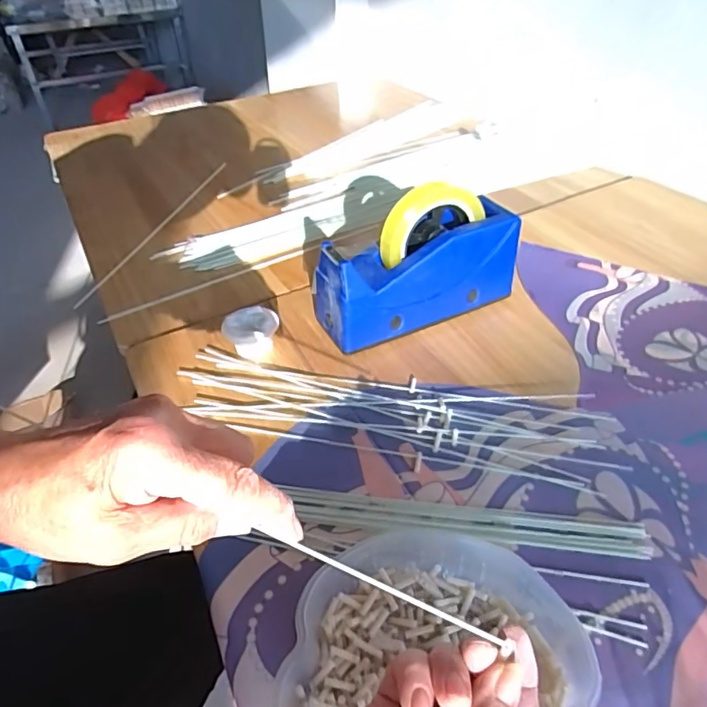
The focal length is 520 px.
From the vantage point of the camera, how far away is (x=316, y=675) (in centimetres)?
28.4

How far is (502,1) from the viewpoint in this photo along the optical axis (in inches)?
36.38

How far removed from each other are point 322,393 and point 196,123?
82.7cm

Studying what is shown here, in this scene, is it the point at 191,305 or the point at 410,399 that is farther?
the point at 191,305

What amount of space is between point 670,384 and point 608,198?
1.216 feet

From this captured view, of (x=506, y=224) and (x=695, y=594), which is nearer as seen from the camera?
(x=695, y=594)

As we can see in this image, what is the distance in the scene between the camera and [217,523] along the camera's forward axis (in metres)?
0.236

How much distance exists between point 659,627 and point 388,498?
18.4 centimetres

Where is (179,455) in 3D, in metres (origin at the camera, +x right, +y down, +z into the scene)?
(-0.071, 0.042, 0.212)

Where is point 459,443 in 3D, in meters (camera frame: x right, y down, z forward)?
(0.086, 0.073, 0.420)

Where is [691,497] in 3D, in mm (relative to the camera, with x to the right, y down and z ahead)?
(249, 106, 382)

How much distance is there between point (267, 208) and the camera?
0.749m

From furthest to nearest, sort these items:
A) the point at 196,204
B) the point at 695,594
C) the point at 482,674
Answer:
1. the point at 196,204
2. the point at 695,594
3. the point at 482,674

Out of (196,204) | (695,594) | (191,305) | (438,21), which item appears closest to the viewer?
(695,594)

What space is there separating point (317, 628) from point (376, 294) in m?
0.281

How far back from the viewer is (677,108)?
0.771 metres

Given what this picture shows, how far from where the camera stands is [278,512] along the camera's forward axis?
234 mm

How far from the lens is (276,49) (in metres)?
1.559

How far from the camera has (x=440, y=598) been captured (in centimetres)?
31.8

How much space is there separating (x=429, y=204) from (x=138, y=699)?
473 mm

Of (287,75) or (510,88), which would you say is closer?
(510,88)

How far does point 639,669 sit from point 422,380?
259 millimetres

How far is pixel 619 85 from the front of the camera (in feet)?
2.633
